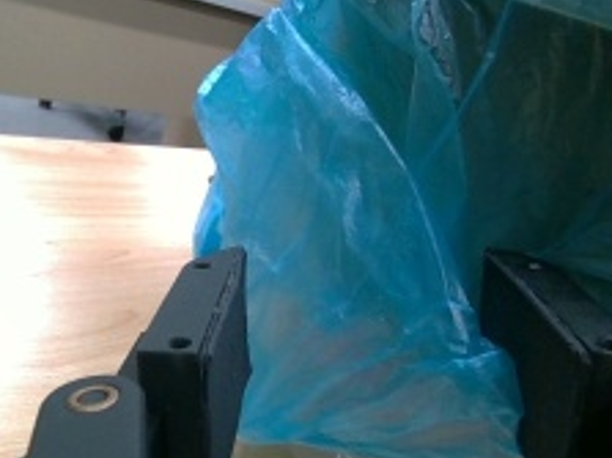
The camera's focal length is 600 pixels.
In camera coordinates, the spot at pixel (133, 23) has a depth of 167.7 cm.
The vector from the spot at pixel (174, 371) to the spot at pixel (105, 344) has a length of 23.8 cm.
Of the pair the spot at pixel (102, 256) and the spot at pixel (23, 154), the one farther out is the spot at pixel (23, 154).
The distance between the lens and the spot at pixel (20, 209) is 38.0 cm.
